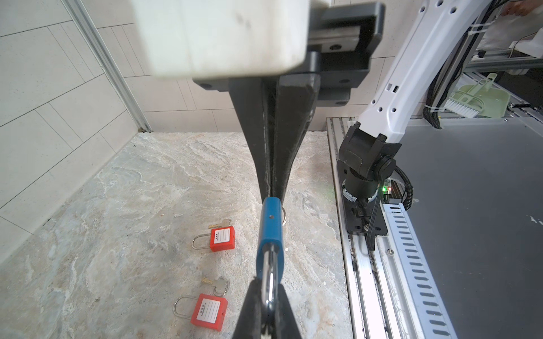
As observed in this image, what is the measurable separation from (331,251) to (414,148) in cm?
37.1

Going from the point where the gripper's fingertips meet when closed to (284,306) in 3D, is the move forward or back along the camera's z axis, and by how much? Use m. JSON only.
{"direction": "back", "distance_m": 0.021}

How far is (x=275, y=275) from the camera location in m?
0.084

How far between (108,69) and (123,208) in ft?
1.557

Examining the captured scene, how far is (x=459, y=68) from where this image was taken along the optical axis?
48.7 cm

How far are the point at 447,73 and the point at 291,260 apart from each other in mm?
614

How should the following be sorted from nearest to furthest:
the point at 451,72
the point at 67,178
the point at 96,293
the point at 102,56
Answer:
the point at 96,293, the point at 451,72, the point at 67,178, the point at 102,56

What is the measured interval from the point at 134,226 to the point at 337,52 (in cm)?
51.5

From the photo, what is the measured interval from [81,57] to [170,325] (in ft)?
2.461

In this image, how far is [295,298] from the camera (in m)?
0.311

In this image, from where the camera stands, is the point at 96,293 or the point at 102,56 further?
the point at 102,56

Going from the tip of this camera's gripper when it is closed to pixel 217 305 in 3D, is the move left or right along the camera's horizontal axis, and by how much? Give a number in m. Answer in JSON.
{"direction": "left", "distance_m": 0.069}

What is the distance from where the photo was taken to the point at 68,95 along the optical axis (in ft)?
1.815

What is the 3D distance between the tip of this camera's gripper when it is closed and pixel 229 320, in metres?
0.265

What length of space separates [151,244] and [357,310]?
16.05 inches

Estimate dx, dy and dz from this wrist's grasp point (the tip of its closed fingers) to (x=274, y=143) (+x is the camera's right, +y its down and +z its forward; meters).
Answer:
(0.008, -0.071, 0.019)

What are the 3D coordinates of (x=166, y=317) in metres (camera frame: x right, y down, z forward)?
(-0.158, 0.213, 0.314)

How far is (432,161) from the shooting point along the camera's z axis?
0.467m

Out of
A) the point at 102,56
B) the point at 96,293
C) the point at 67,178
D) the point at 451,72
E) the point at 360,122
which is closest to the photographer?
the point at 360,122

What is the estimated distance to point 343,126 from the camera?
2.029 ft

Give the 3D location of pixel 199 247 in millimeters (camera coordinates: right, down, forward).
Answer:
(-129, 130, 393)

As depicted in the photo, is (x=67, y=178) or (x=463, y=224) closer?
(x=463, y=224)

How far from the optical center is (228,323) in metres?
0.299

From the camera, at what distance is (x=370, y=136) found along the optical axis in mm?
315

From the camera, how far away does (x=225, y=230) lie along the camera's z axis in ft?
1.274

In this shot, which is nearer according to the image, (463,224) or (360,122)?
(360,122)

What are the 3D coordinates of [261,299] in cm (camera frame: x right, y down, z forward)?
(0.0, 4.5, 7.7)
